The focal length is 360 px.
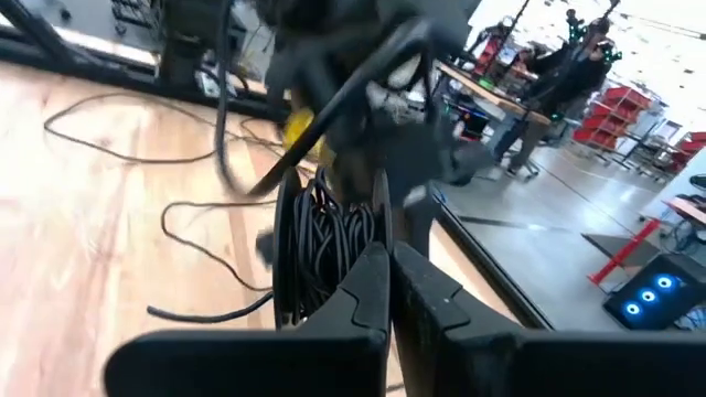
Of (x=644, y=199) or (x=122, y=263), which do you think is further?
(x=644, y=199)

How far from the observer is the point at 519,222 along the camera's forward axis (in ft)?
9.665

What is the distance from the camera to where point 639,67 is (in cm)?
458.9

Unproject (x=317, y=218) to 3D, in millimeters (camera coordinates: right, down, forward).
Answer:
(-11, 7, 116)

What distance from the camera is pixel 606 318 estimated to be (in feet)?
7.230

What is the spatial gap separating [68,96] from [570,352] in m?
0.551

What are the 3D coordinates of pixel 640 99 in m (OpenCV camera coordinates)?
(3.877, -1.295, 4.729)

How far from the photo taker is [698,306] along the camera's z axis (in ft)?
7.520

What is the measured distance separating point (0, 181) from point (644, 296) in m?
2.871

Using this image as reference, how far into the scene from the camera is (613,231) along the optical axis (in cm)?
381.2

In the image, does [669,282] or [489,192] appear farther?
[489,192]

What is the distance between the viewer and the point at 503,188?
352.4cm

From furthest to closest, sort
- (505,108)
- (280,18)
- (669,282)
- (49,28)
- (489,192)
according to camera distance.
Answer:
(489,192)
(505,108)
(669,282)
(49,28)
(280,18)

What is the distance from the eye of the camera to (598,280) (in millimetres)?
2561

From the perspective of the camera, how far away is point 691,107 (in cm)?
439.2

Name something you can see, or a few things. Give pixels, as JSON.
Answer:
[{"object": "wire", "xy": [320, 248]}]

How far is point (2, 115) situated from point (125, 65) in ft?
0.622

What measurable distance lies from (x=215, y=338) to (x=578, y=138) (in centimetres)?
627.7
